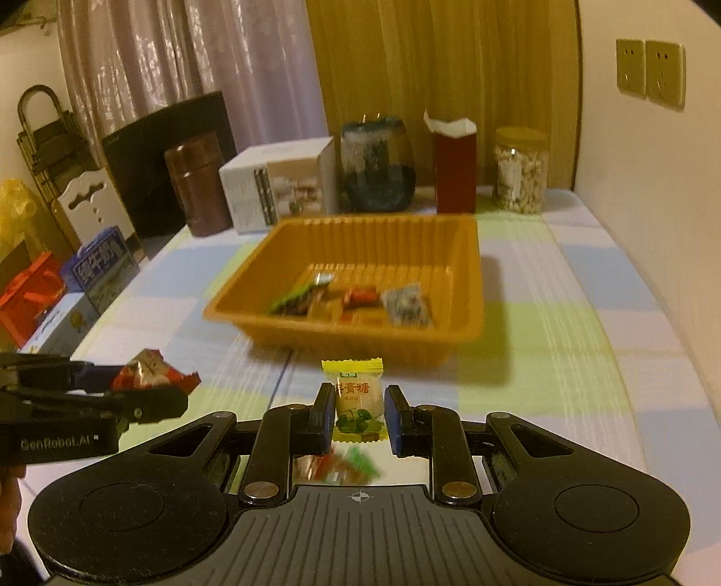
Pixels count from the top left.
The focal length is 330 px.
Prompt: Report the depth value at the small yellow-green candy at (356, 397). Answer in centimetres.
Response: About 14cm.

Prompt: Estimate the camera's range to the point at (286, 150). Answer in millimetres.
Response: I'd say 529mm.

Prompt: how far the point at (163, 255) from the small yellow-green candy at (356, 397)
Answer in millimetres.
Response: Somewhere around 610mm.

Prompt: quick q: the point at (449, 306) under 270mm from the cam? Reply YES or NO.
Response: NO

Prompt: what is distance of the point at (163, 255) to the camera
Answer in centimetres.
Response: That's 59cm.

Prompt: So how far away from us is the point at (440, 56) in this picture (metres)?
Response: Its depth is about 0.46m.

